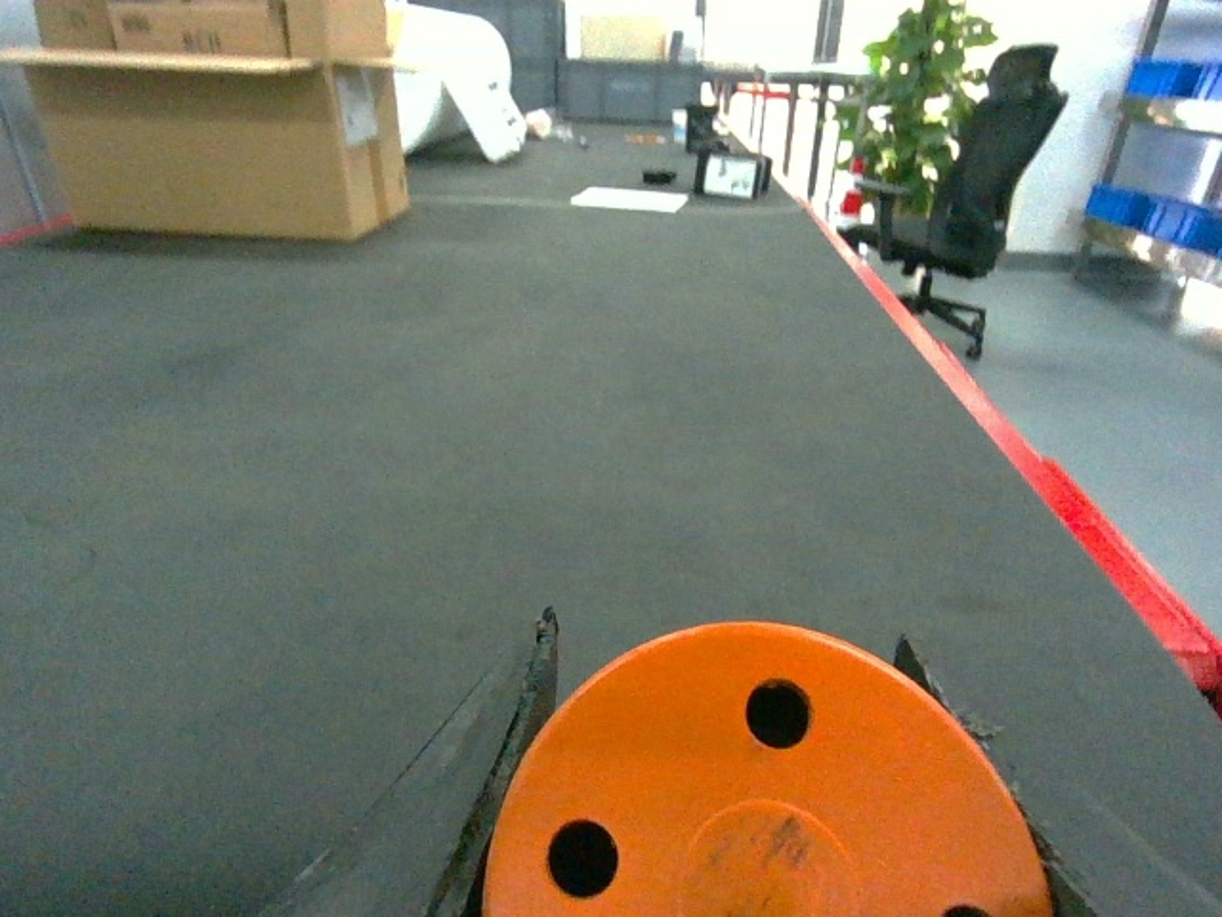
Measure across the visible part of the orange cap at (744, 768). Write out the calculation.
Physical size ≈ 4.1 cm
Opposite edges: (518, 768), (995, 768)
Size in the image = 995 - 518 = 477 px
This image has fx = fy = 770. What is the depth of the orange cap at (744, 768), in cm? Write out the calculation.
Depth = focal length · physical size / size in the image = 770 · 4.1 / 477 = 6.6 cm
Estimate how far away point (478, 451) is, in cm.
61.9
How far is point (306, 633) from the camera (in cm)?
42.9
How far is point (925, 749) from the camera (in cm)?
6.5
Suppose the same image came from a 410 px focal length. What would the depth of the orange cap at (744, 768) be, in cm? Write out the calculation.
Depth = focal length · physical size / size in the image = 410 · 4.1 / 477 = 3.5 cm
